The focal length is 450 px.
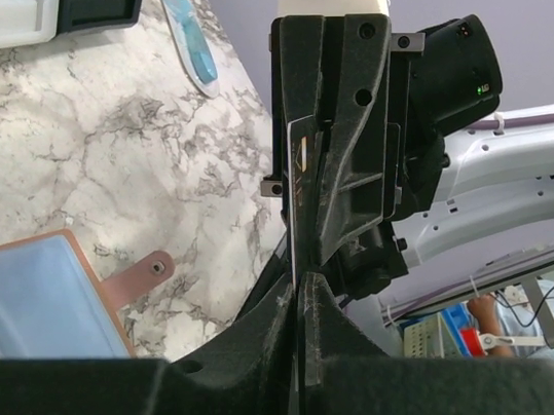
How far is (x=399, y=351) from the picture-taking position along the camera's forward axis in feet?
2.763

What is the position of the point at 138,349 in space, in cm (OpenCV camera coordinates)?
(-9.4, 9.7, 30.9)

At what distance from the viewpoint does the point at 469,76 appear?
11.14 inches

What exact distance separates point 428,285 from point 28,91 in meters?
0.725

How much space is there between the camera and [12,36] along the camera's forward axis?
28.7cm

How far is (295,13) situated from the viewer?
0.746ft

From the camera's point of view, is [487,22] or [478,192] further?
[487,22]

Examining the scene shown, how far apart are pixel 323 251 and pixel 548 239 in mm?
740

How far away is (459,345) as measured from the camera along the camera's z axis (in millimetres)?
914

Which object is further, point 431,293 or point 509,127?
point 431,293

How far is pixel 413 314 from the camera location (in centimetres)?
84.0

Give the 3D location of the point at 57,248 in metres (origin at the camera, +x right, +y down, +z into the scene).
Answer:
(-0.130, 0.025, 0.278)

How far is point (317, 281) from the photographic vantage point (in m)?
0.130

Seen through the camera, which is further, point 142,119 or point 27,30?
point 142,119

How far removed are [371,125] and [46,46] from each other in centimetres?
27.2

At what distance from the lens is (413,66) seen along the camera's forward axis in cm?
29.2

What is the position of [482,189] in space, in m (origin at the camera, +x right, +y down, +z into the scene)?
(0.213, -0.019, 0.442)

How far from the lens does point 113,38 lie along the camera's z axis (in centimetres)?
44.2

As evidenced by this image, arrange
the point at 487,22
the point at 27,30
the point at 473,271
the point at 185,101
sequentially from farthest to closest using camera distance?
the point at 473,271, the point at 487,22, the point at 185,101, the point at 27,30

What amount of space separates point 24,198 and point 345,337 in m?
0.259

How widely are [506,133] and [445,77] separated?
0.133 meters

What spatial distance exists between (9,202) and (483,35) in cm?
30.8

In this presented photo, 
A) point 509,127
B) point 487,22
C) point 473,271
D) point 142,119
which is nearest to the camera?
point 509,127
